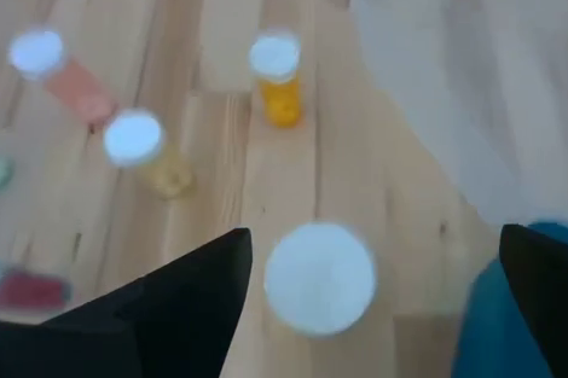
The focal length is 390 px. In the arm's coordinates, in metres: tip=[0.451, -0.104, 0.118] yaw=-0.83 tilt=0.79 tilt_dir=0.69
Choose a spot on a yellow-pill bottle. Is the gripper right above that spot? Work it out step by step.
Yellow-pill bottle: pixel (274, 54)
Going straight down, the gripper lands at: (357, 279)
Offset right in the image ≈ -0.041 m
Offset up in the image ≈ 0.117 m
Image right, in the arm's axes = (cos(yaw), sin(yaw)) = (cos(-0.83), sin(-0.83)) = (0.675, -0.738)
Image up, in the arm's axes = (-sin(yaw), cos(yaw)) = (0.738, 0.675)
Move = offset right × image right + offset up × image up = -0.041 × (0.675, -0.738) + 0.117 × (0.738, 0.675) = (0.059, 0.109) m
New position = tip + move = (0.451, -0.104) + (0.059, 0.109) = (0.510, 0.005) m
Distance to move = √(0.059² + 0.109²) = 0.124 m
Lined up (within 0.02 m)? 0.124 ≥ 0.02, so no
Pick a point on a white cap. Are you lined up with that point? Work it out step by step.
White cap: pixel (319, 267)
Going straight down, the gripper lands at: (357, 279)
Offset right in the image ≈ -0.016 m
Offset up in the image ≈ 0.005 m
Image right, in the arm's axes = (cos(yaw), sin(yaw)) = (cos(-0.83), sin(-0.83)) = (0.675, -0.738)
Image up, in the arm's axes = (-sin(yaw), cos(yaw)) = (0.738, 0.675)
Move = offset right × image right + offset up × image up = -0.016 × (0.675, -0.738) + 0.005 × (0.738, 0.675) = (-0.007, 0.015) m
New position = tip + move = (0.451, -0.104) + (-0.007, 0.015) = (0.444, -0.089) m
Distance to move = √((-0.007)² + 0.015²) = 0.017 m
Lined up (within 0.02 m)? 0.017 < 0.02, so yes
